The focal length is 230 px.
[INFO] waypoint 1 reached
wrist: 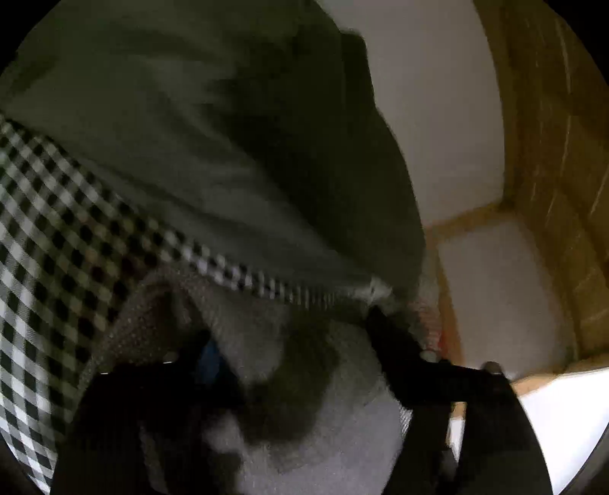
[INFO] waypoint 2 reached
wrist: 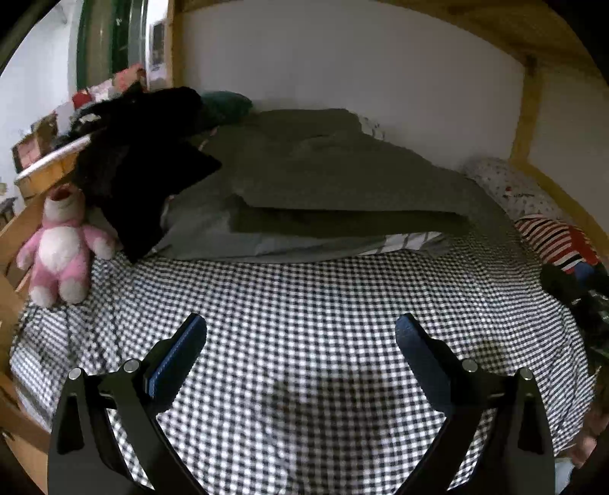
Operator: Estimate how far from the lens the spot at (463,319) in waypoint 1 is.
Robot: 1.013 metres.
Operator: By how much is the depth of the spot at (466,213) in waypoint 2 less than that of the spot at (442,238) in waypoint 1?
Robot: 0.820 metres.
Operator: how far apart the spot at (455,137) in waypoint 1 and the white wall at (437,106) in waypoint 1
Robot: 0.181 metres.
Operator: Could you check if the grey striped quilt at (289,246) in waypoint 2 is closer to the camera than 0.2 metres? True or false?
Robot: False.
